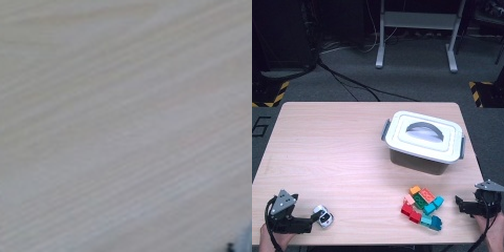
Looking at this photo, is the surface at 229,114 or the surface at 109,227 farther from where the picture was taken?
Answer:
The surface at 229,114.
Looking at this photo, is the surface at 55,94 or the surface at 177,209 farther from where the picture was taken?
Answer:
The surface at 55,94.
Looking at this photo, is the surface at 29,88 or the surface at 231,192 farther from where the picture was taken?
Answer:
The surface at 29,88.
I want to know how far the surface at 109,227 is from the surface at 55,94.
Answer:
Close to 2.7 inches.
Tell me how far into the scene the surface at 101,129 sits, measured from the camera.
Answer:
Roughly 7.7 inches.
